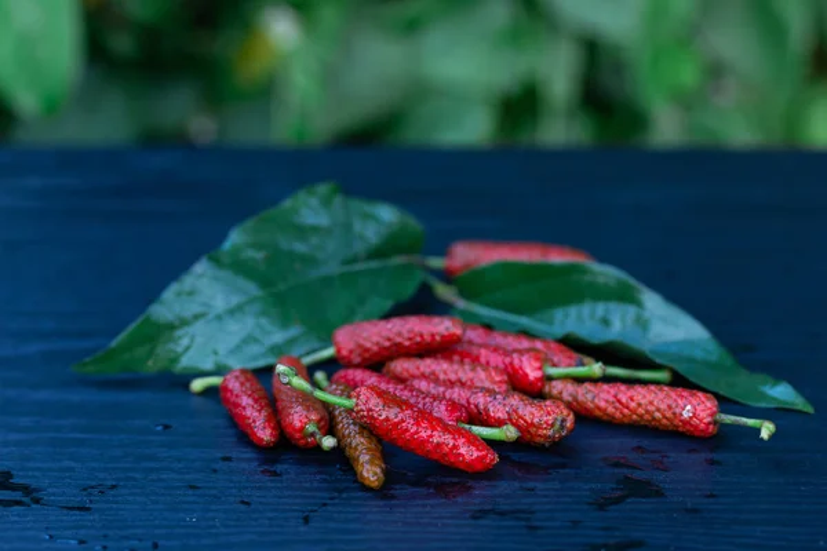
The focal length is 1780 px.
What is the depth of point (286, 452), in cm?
36.1
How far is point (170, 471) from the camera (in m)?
0.353
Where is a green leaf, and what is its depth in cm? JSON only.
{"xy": [612, 324], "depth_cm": 41.6}
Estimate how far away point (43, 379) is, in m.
0.407
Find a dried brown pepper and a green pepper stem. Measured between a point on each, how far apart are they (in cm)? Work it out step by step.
Dried brown pepper: pixel (354, 438), depth ≈ 35.5 cm
Green pepper stem: pixel (308, 387), depth ≈ 35.9 cm
Gap in the image plane ≈ 1.4 cm
Depth gap = 35.9 - 35.5 = 0.4 cm
Straight-line distance = sqrt(gap in the image plane^2 + depth gap^2) = sqrt(1.4^2 + 0.4^2) = 1.5 cm
